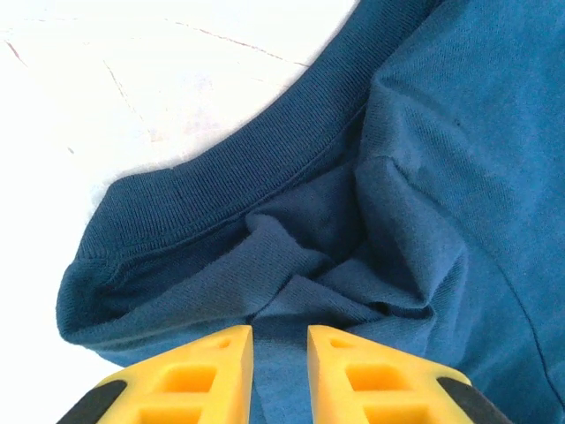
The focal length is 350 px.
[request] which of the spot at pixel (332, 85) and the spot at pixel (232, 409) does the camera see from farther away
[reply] the spot at pixel (332, 85)
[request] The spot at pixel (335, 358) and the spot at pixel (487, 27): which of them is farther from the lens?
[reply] the spot at pixel (487, 27)
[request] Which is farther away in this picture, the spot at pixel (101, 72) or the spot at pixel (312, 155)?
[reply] the spot at pixel (312, 155)
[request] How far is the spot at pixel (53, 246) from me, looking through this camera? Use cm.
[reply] 10.8 centimetres
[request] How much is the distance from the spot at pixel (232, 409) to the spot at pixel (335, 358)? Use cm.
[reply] 2.3 centimetres
